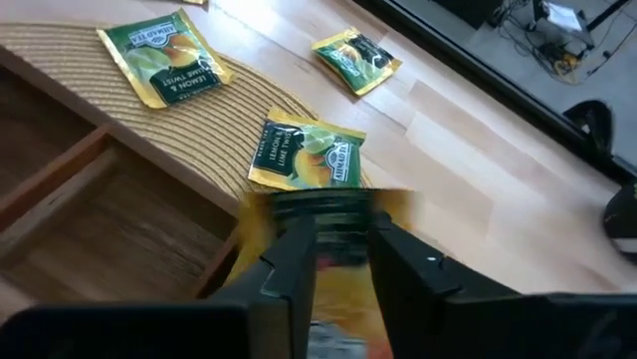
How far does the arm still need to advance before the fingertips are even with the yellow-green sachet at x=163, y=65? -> 0.144m
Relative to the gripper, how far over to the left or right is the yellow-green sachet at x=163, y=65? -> left 0.118m
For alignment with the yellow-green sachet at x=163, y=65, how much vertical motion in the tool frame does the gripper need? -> up 0.049m
